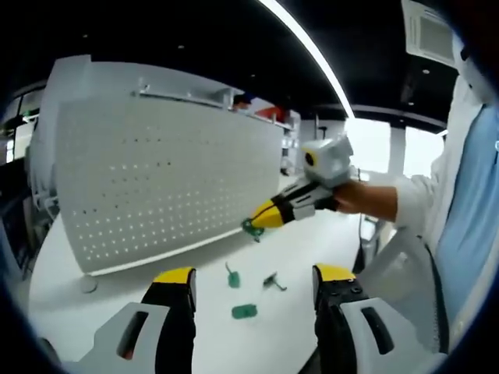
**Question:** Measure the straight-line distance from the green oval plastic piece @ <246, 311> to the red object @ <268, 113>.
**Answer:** 4.761 metres

